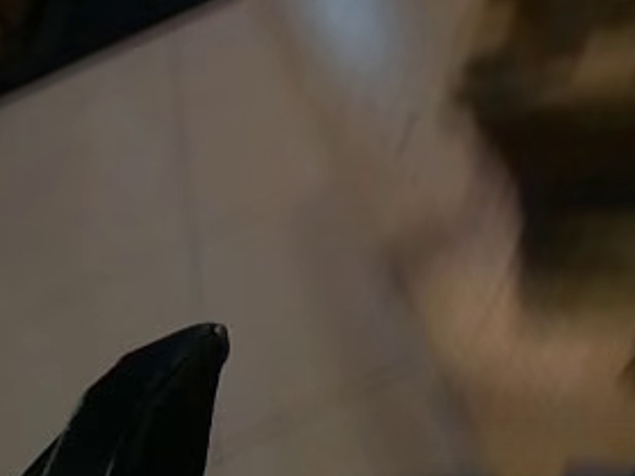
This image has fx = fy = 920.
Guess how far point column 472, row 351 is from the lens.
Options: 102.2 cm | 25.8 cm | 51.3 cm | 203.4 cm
25.8 cm
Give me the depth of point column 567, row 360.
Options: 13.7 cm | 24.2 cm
24.2 cm
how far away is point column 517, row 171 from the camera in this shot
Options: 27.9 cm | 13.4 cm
27.9 cm
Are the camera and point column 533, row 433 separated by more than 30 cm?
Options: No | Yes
No
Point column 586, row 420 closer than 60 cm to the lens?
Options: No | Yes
Yes
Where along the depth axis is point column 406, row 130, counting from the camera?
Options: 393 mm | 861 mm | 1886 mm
393 mm
